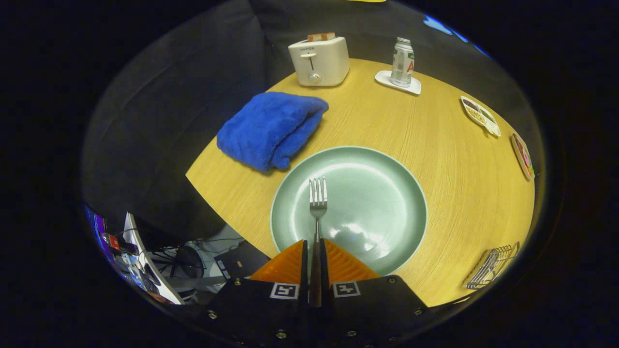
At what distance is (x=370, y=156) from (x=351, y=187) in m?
0.058

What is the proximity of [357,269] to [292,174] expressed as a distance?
6.32 inches

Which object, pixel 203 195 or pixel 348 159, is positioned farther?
pixel 203 195

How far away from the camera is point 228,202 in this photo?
0.810ft

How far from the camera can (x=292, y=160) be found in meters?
0.260

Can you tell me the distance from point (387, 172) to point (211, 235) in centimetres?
107.8

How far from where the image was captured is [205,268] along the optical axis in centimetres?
78.5

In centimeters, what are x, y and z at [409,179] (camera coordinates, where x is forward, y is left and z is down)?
(18.5, -12.9, -0.1)

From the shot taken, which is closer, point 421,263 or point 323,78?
point 421,263

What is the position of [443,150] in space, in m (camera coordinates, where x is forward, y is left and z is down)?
(0.224, -0.251, -0.067)

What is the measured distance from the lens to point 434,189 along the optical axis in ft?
0.642

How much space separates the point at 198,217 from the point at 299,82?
0.876 meters

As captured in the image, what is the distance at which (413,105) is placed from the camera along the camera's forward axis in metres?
0.288

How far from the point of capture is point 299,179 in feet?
0.736

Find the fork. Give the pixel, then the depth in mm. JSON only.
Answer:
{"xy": [317, 203], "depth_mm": 211}

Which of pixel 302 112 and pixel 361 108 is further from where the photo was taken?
pixel 361 108

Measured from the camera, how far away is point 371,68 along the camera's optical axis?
409 millimetres

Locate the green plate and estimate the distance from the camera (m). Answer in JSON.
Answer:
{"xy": [387, 203], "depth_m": 0.195}

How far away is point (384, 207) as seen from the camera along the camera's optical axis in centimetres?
19.4
